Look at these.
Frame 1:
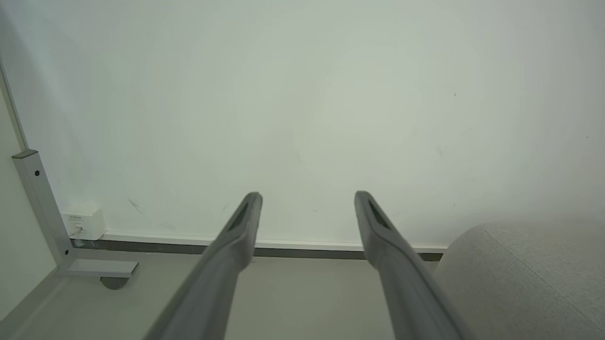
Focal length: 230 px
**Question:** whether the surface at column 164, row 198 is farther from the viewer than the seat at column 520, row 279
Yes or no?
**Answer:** yes

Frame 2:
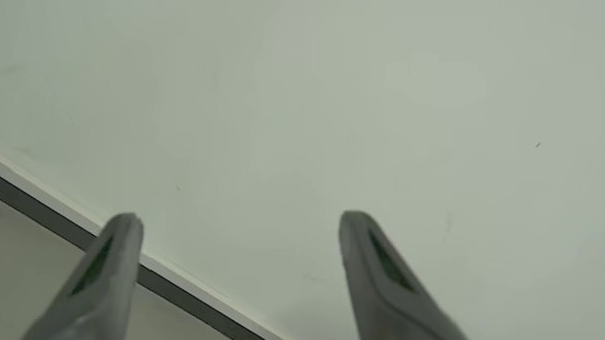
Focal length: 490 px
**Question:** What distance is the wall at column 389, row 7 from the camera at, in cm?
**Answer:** around 61.8 cm

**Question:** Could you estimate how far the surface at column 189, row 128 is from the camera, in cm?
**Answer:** around 66.5 cm

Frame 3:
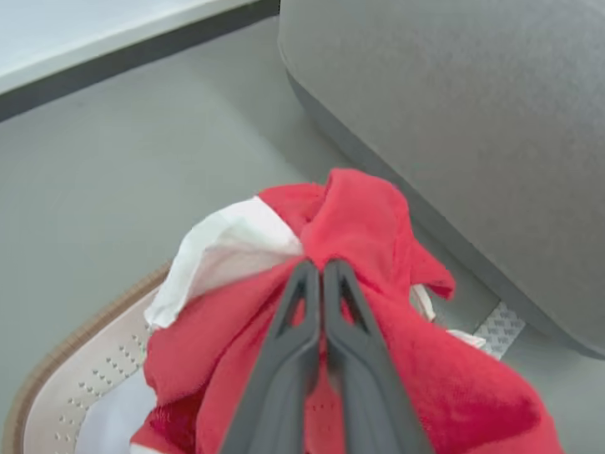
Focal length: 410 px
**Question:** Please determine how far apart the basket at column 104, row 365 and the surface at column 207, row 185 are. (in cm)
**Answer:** around 28.6 cm

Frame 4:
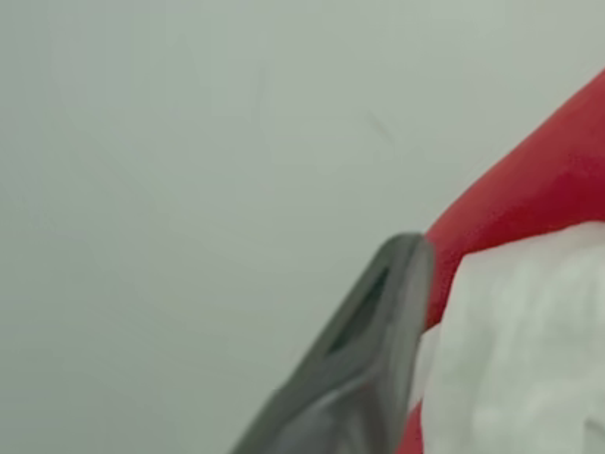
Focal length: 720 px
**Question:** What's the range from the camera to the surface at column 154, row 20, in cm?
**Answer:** around 59.0 cm

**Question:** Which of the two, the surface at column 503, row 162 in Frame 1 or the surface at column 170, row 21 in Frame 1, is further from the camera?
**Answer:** the surface at column 503, row 162 in Frame 1

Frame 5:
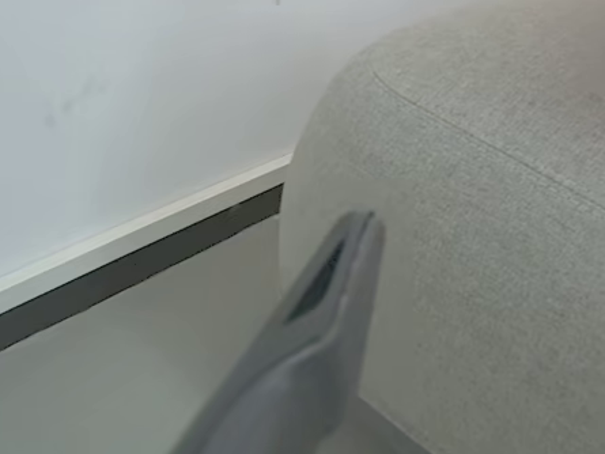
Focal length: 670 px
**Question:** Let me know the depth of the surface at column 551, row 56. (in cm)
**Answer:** around 38.9 cm

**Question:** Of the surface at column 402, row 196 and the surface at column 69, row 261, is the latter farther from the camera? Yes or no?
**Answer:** yes

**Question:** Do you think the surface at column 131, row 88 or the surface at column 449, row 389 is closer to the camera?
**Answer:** the surface at column 449, row 389

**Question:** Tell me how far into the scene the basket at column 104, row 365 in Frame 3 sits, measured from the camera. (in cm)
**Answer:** around 32.6 cm

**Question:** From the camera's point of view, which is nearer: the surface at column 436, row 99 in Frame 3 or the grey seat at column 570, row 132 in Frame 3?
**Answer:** the grey seat at column 570, row 132 in Frame 3

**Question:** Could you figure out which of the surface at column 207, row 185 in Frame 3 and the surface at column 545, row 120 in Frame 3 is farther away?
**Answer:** the surface at column 207, row 185 in Frame 3

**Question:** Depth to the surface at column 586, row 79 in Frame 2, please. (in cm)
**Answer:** around 70.0 cm

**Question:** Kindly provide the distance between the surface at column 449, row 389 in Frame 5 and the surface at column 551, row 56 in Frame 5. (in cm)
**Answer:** around 21.7 cm

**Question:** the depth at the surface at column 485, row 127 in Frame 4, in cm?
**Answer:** around 75.9 cm

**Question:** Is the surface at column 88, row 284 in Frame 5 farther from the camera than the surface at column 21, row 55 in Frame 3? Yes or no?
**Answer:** yes

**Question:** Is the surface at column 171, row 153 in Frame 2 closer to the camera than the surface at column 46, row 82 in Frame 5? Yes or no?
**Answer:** no

